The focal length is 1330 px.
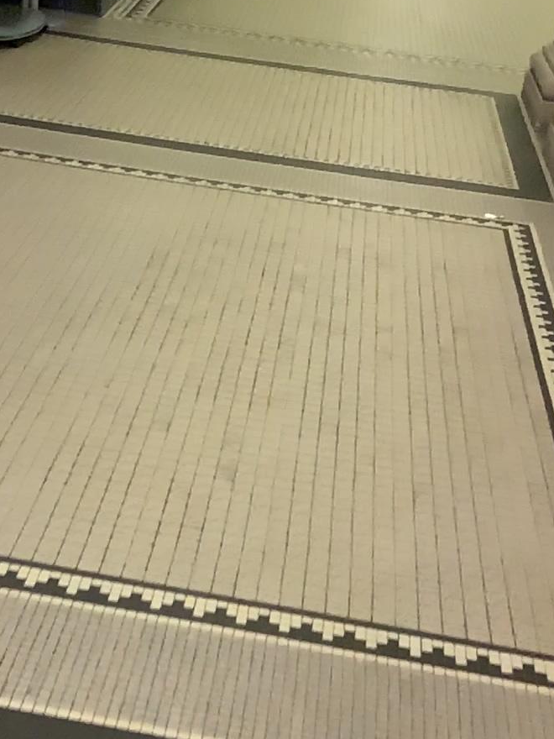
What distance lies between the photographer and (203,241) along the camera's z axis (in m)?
4.28

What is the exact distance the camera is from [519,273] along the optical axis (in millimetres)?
4440

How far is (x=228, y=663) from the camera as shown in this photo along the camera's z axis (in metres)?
2.34

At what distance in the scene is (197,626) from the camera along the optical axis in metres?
2.42

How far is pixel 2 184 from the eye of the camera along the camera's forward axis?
4.49m

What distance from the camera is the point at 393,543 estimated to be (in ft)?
9.10

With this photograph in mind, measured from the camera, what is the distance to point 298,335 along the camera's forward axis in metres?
3.69

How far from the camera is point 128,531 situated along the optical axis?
2.66 meters

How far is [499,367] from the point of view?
370 cm
